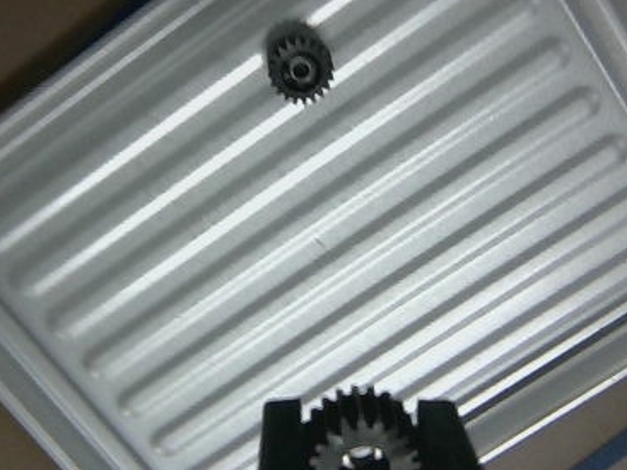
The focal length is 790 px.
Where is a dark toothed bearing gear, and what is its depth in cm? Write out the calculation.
Position in the image: (299, 58)
Endpoints: (274, 39), (325, 90)
Apparent span = √((325 - 274)² + (90 - 39)²) = 72 px
Physical span ≈ 2.5 cm
Distance from the camera = focal length × physical span / apparent span = 790 × 2.5 / 72 = 27.4 cm
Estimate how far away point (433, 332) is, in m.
0.300
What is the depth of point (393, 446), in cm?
14.1
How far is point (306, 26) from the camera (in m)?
0.271
